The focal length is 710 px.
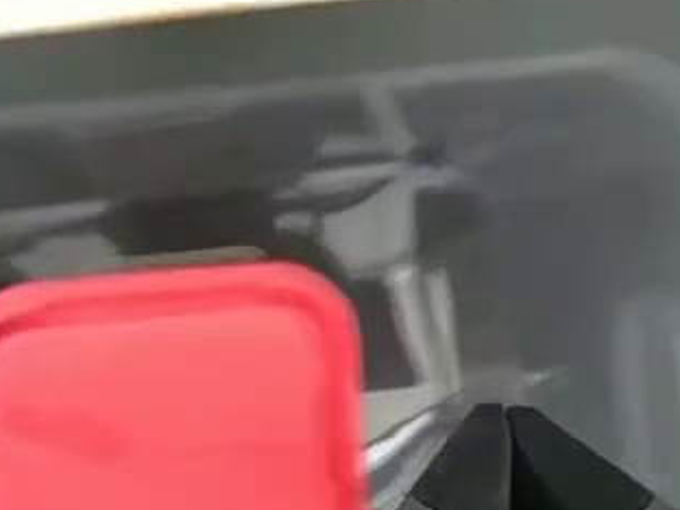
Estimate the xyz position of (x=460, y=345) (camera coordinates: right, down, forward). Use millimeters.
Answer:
(32, 24, 183)

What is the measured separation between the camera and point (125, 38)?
0.539 feet

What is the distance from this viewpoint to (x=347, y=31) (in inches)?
6.83

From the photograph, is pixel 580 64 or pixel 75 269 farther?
pixel 580 64

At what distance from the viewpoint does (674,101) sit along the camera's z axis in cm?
19.2

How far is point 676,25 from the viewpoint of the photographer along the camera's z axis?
0.19m

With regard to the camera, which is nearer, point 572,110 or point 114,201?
point 114,201

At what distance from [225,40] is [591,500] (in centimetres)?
13.3

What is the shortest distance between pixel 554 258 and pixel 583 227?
0.039ft

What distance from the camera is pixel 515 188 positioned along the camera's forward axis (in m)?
0.18

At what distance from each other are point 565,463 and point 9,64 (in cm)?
14.0

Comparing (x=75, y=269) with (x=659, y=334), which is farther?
(x=659, y=334)

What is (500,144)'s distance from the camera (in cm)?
18.2

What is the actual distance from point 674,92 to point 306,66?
0.336 feet

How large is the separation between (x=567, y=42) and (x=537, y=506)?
143mm

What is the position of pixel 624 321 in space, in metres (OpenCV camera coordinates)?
(0.081, 0.019, 0.193)

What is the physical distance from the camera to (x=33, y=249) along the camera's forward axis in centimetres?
16.3

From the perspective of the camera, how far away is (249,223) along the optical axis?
171mm

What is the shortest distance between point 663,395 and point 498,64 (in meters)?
0.11

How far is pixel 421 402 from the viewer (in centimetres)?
18.1

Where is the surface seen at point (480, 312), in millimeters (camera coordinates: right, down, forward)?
(37, 15, 184)
